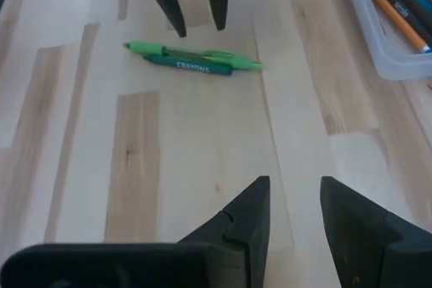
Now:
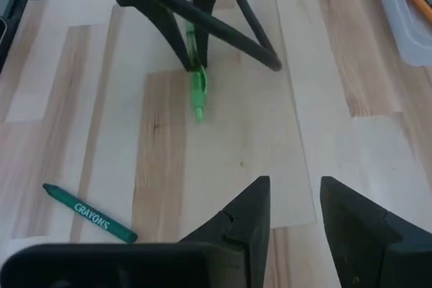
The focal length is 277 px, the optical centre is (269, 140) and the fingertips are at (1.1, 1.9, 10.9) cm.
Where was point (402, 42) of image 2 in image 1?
[377, 58]
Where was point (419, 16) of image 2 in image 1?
[394, 28]
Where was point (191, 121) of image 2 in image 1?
[164, 144]
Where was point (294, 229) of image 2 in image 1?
[272, 254]
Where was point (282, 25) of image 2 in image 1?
[257, 41]
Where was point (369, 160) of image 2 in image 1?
[346, 179]
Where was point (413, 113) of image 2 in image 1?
[391, 129]
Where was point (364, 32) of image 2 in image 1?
[340, 47]
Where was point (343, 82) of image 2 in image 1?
[319, 99]
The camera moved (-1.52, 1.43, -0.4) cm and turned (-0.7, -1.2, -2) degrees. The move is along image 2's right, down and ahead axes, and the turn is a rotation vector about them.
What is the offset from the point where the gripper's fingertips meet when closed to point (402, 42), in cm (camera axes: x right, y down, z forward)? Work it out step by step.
Match in image 1: (377, 58)
Lens distortion: small
With the camera's turn undone = (377, 58) rotated by (0.7, 1.2, 2) degrees = (387, 58)
Disparity in y = 58 - 42 = 16 px
Pixels from centre = 58 - 140 = -82 px
Depth = (focal length × move down - pixels from centre × move ahead) / disparity = (277 × 1.43 - (-82) × (-0.4)) / 16 = (396.11 - 32.8) / 16 = 363.31 / 16 = 22.7 cm
Right of the camera = (x - centre x) × depth / focal length = (402 - 269) × 22.7 / 277 = 10.9 cm
Down from the camera = (y - centre y) × depth / focal length = (42 - 140) × 22.7 / 277 = -8.0 cm
Offset = (right, down, depth) - fingertips = (10.9, -8.0, 22.7) - (1.1, 1.9, 10.9) = (9.8, -9.9, 11.8) cm
Between the fingers? no
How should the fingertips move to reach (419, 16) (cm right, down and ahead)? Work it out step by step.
Match in image 1: (394, 28)
Lens distortion: small
With the camera's turn undone = (394, 28) rotated by (0.7, 1.2, 2) degrees = (406, 28)
Disparity in x = 406 - 419 = -13 px
Pixels from centre = 406 - 269 = 137 px
Depth = (focal length × move right - pixels from centre × move ahead) / disparity = (277 × (-1.52) - 137 × (-0.4)) / (-13) = (-421.04 - (-54.8)) / (-13) = -366.24 / (-13) = 28.2 cm
Right of the camera ≈ 15.4 cm
Down from the camera ≈ -12.8 cm
Offset = (right, down, depth) - fingertips = (15.4, -12.8, 28.2) - (1.1, 1.9, 10.9) = (14.3, -14.7, 17.3) cm
Between the fingers? no
